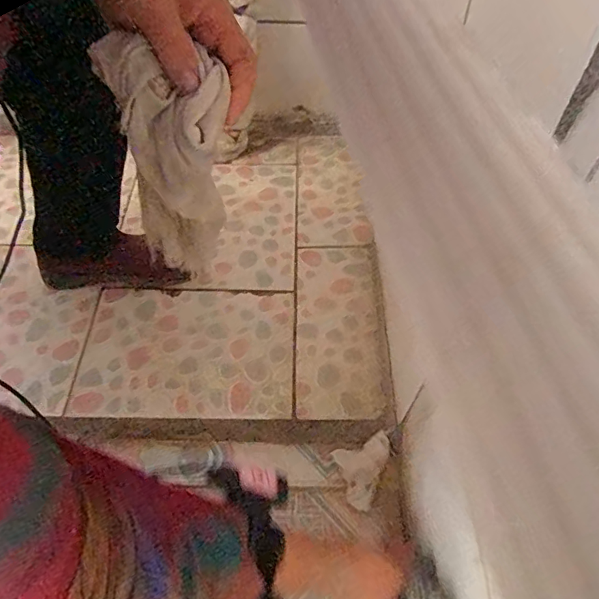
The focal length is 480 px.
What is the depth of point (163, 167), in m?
0.340
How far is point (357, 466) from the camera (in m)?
0.567
